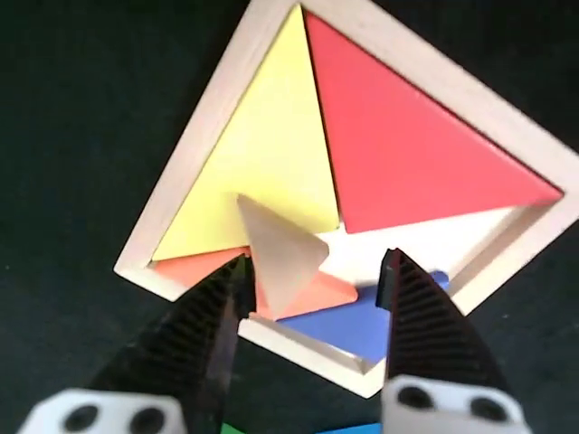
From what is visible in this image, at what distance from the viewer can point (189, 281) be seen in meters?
0.158

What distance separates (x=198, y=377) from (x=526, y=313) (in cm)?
16.5

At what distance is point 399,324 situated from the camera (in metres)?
0.097

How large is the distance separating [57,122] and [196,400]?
102mm

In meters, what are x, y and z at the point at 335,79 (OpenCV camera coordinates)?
(0.015, -0.039, 0.121)

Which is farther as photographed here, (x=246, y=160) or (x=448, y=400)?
(x=246, y=160)

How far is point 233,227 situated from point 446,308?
0.248ft

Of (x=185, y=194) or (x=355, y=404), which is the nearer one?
(x=185, y=194)

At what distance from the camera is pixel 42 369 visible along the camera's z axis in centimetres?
18.8

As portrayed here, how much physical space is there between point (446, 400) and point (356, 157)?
0.078m

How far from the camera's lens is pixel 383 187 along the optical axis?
138 mm

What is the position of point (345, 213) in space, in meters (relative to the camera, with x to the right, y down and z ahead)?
(0.021, 0.001, 0.143)

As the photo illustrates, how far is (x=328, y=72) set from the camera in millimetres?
120

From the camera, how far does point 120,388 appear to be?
0.082 m

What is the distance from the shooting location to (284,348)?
0.615 feet

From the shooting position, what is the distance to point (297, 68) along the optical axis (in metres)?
0.120

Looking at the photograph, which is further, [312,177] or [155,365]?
[312,177]

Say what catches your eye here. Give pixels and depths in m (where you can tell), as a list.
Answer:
- square wooden tray (201, 109): 0.126 m
- large yellow triangle (261, 144): 0.132 m
- pale tan triangle (280, 249)
- large red triangle (397, 153): 0.133 m
- small orange triangle (313, 295): 0.161 m
